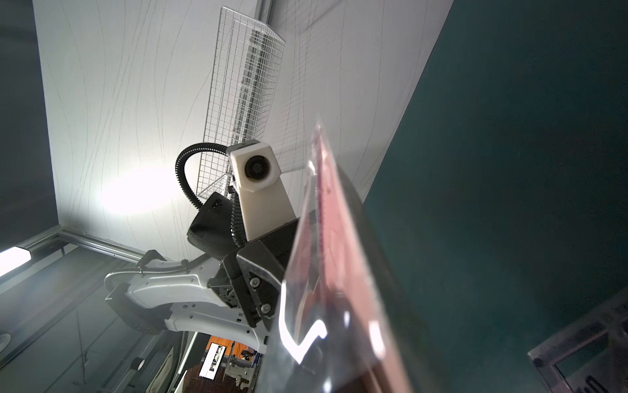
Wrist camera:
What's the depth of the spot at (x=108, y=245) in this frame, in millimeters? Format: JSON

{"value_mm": 771}

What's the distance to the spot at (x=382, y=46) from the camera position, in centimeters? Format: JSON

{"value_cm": 49.6}

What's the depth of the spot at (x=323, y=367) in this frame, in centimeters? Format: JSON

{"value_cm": 6.3}

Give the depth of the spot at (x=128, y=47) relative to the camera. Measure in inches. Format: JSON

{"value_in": 21.1}

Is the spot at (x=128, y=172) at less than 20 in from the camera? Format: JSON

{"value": false}

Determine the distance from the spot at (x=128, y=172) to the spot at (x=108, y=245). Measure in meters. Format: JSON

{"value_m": 0.300}

